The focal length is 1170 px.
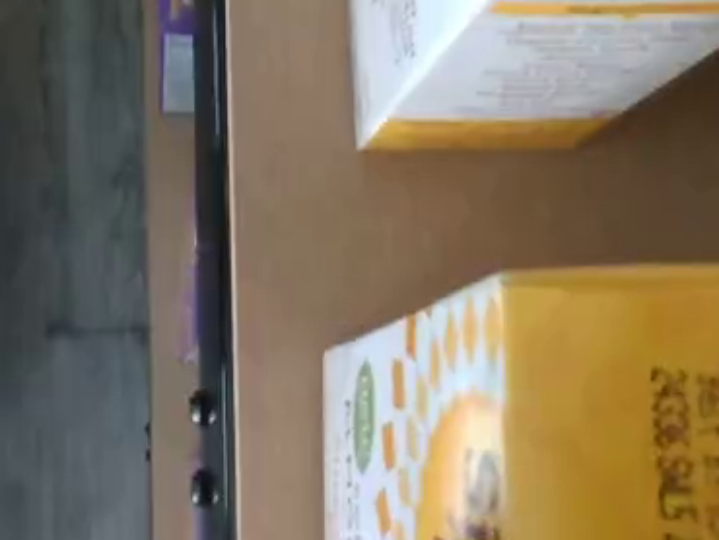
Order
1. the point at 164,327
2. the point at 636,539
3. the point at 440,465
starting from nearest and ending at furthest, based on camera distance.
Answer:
the point at 636,539 < the point at 440,465 < the point at 164,327

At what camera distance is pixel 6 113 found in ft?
3.199

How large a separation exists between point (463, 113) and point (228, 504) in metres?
0.103

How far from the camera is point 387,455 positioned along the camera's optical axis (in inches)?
7.33

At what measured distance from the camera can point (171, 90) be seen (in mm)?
860

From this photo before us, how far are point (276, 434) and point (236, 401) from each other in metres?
0.012

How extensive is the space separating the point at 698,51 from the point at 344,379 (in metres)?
0.088

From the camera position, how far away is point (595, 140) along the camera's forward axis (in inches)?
11.07

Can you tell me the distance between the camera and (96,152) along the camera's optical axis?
98.6 cm

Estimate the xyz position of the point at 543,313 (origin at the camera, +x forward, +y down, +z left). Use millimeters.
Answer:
(132, 5, -20)

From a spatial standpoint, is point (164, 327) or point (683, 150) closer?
point (683, 150)

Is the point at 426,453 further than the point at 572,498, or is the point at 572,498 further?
the point at 426,453

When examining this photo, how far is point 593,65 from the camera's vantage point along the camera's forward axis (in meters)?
0.212

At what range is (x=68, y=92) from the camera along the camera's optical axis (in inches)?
38.92

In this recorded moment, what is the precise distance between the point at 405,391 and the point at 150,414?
2.655 feet

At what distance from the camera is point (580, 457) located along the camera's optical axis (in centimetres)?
13.0

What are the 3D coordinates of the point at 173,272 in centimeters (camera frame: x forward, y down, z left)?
(91.6, 0.2, 14.6)

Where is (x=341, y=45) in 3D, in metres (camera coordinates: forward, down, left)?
(0.273, -0.053, 0.004)

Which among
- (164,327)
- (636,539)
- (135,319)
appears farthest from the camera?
(135,319)

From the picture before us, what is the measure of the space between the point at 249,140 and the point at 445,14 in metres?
0.083

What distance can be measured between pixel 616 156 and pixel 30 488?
29.77 inches

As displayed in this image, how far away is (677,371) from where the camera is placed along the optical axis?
13.2cm
